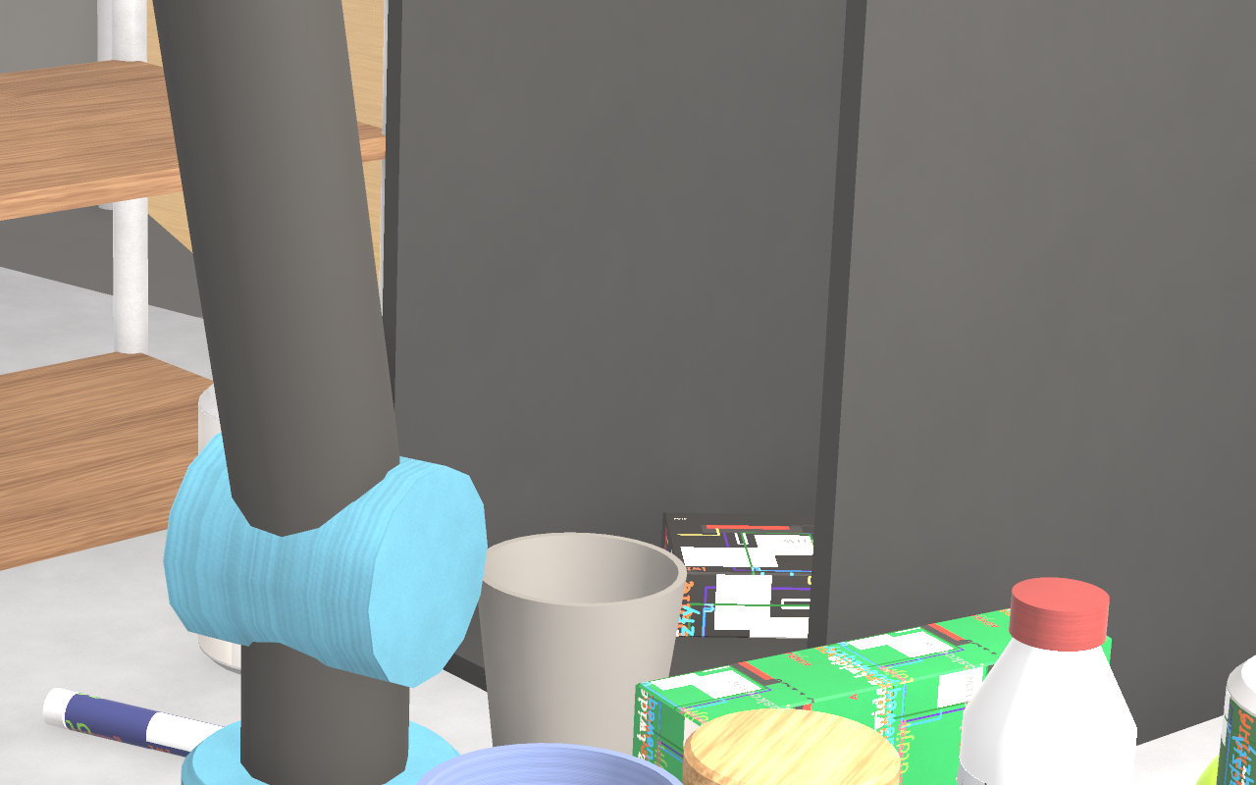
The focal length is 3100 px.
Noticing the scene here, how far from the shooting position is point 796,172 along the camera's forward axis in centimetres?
135.8

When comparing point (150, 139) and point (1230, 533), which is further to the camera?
point (150, 139)

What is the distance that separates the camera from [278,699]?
1038mm

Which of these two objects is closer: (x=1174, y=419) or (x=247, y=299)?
(x=247, y=299)

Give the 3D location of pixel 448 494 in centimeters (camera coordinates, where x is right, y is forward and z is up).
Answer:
(-6.0, 103.4, -3.4)

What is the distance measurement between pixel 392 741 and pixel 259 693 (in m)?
0.05

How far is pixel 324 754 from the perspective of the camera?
1041mm

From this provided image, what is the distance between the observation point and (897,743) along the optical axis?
3.370 feet

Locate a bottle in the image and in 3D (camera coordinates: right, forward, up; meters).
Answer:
(1050,697), at (0.129, 0.947, -0.093)

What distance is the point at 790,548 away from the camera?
1.29 metres

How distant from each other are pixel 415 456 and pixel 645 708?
0.906 ft

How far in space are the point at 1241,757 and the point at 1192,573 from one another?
0.23 metres

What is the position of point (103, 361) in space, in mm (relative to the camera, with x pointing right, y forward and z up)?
(-271, 1602, 16)

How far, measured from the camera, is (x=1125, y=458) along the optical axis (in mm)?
1152

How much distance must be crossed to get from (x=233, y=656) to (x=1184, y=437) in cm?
38.1

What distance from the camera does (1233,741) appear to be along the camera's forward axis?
0.97 metres

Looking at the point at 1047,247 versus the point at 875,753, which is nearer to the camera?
the point at 875,753

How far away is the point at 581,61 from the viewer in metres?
1.26
